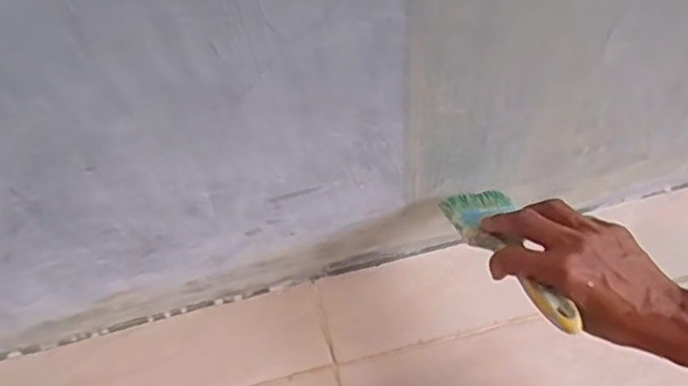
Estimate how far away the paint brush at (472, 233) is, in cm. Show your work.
Edge pixels: (467, 192), (574, 333)
Actual span parallel to the image plane ≈ 14.6 cm
Span in pixels = √((574 - 467)² + (333 - 192)²) = 177 px
Focal length ≈ 610 px
Distance from the camera = focal length · actual span / span in pixels = 610 · 14.6 / 177 = 50.3 cm
